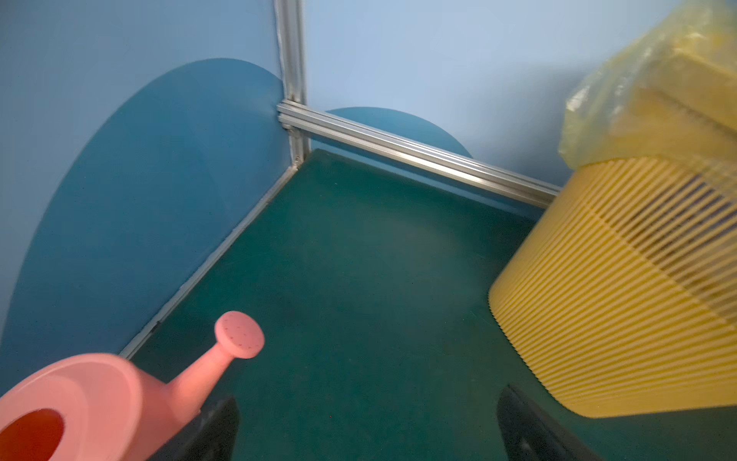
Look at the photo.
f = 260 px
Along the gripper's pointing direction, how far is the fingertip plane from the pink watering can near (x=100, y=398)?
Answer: about 61 mm
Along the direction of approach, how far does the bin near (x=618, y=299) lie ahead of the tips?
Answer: about 117 mm
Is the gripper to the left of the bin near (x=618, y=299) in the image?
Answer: yes
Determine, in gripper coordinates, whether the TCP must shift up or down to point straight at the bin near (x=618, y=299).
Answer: down
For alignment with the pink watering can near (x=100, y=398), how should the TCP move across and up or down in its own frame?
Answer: left by 185 mm / down by 80 mm
